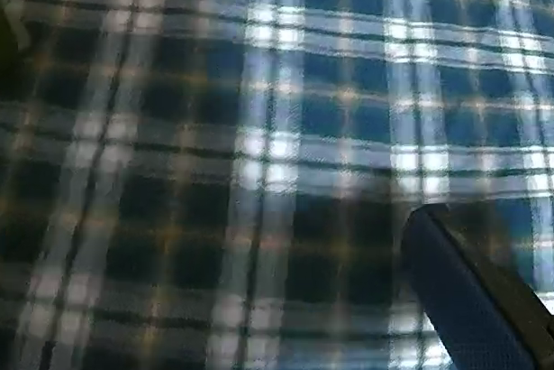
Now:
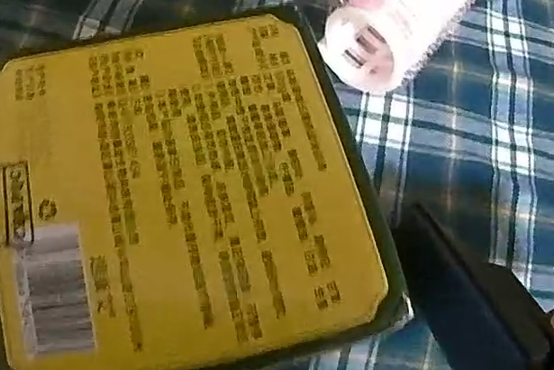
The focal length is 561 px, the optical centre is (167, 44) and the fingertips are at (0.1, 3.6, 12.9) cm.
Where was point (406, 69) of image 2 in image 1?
out of view
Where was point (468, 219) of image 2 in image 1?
[216, 94]
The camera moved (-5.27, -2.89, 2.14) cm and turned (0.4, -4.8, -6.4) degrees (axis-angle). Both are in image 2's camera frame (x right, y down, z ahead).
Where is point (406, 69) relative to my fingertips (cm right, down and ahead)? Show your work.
Match in image 1: out of view, so can't triangulate
Estimated depth ≈ 12.6 cm
Right of the camera ≈ 5.7 cm
Down from the camera ≈ 0.6 cm
Offset = (right, down, depth) - fingertips = (5.7, 0.6, 12.6) - (0.1, 3.6, 12.9) = (5.6, -3.0, -0.3) cm
Between the fingers? no
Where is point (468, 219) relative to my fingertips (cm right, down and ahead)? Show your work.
Match in image 1: (216, 94)
Lens distortion: too large to triangulate
Estimated depth ≈ 12.2 cm
Right of the camera ≈ 7.6 cm
Down from the camera ≈ 4.4 cm
Offset = (right, down, depth) - fingertips = (7.6, 4.4, 12.2) - (0.1, 3.6, 12.9) = (7.5, 0.8, -0.7) cm
Between the fingers? no
